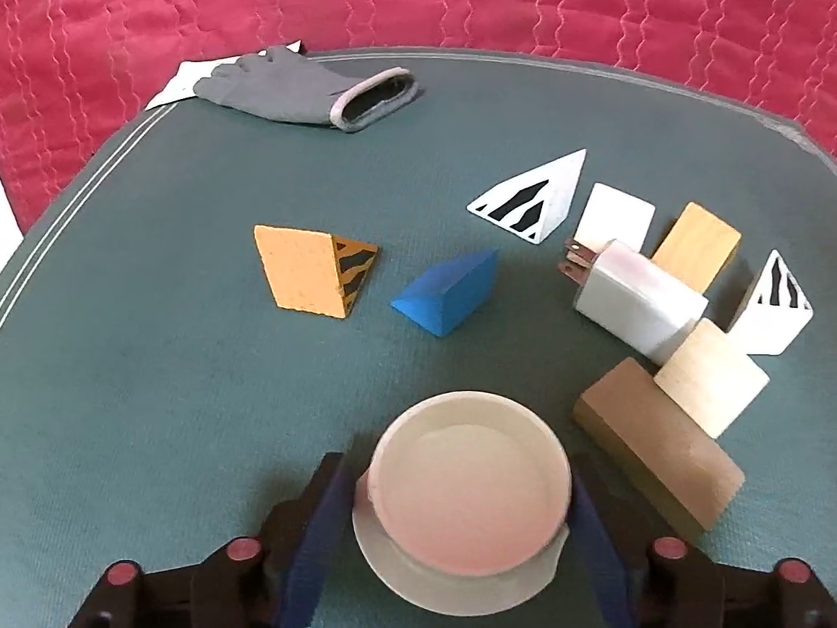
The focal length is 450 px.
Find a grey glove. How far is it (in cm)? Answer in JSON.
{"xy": [306, 89], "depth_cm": 26.6}
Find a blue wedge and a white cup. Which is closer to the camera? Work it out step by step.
Blue wedge: at (447, 291), depth: about 14.4 cm
White cup: at (469, 487), depth: about 10.8 cm
Compare the depths: 10.8 < 14.4
Closer: white cup
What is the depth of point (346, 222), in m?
0.200
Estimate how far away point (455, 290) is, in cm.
14.8
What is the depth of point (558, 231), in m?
0.206
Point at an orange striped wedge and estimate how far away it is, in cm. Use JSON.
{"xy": [312, 269], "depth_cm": 14.3}
